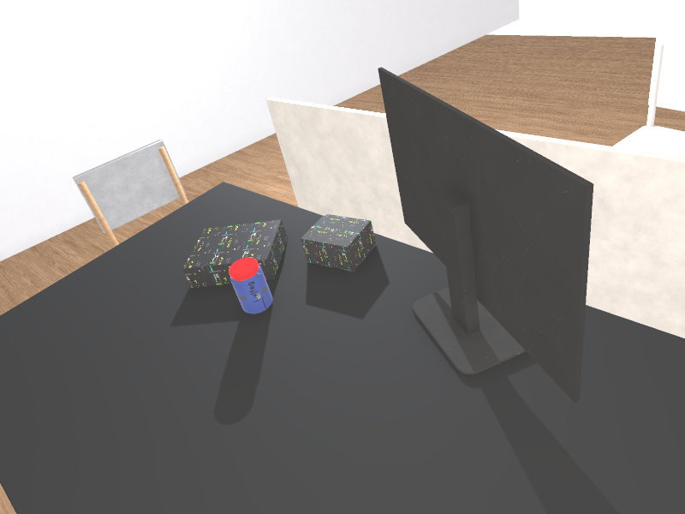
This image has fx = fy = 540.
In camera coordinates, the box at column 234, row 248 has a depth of 128.2 cm.
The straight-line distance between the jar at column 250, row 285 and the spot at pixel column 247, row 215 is 45.5 cm.
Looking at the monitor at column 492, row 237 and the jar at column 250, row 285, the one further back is the jar.
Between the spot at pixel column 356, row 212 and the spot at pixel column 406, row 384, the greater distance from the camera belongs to the spot at pixel column 356, row 212.
